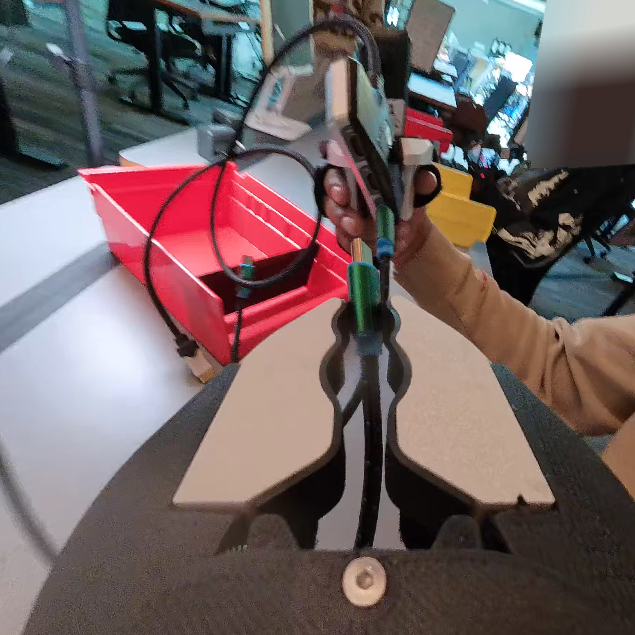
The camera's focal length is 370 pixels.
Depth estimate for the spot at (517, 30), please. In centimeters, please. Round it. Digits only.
446
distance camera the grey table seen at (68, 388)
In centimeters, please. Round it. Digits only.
38
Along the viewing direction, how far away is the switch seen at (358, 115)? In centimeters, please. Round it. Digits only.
19
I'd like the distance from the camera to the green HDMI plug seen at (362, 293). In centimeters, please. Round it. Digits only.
13
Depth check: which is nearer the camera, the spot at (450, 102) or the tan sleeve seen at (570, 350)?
tan sleeve seen at (570, 350)
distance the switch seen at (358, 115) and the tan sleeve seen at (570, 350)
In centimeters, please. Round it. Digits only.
35
